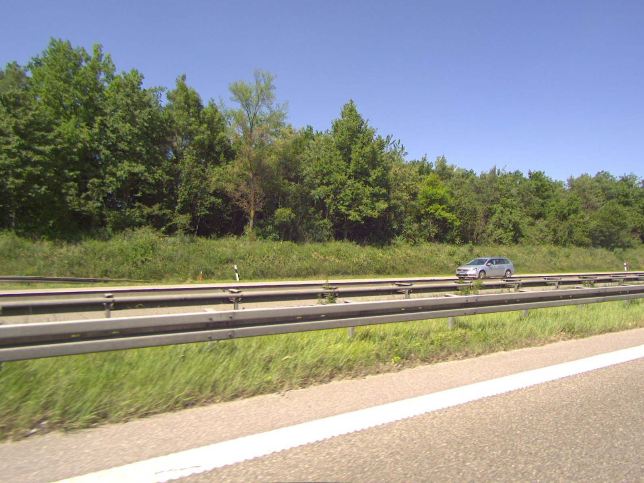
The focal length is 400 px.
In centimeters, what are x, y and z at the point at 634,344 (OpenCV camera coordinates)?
(484, 154, 625)

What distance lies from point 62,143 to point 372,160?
26624 millimetres

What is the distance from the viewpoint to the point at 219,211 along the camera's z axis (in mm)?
35407

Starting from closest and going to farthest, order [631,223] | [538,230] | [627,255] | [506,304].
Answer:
1. [506,304]
2. [538,230]
3. [627,255]
4. [631,223]

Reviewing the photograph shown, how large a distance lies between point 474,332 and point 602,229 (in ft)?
225

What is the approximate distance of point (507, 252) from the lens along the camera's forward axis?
45532mm

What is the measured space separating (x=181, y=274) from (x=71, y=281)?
634cm

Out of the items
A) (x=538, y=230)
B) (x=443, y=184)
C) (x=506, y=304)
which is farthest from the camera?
(x=538, y=230)

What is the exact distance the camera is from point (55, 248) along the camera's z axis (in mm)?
22860

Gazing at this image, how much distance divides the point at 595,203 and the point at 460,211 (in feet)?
138

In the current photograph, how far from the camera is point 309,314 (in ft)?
15.9

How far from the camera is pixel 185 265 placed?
25774 mm

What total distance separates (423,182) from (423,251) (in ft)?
24.9

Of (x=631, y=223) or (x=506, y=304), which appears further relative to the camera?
(x=631, y=223)

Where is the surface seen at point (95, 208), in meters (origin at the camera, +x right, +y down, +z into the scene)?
(-15.68, -2.21, 27.04)

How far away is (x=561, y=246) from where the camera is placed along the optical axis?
5476 centimetres

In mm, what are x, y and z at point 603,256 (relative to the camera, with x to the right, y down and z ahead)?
(38731, 2015, 55436)

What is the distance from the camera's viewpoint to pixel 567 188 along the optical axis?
229ft

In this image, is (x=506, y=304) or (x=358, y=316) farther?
(x=506, y=304)

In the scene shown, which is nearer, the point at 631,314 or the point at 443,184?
the point at 631,314

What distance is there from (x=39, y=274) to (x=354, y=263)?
21.2 m

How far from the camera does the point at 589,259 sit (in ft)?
174

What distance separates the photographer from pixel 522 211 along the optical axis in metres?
58.1
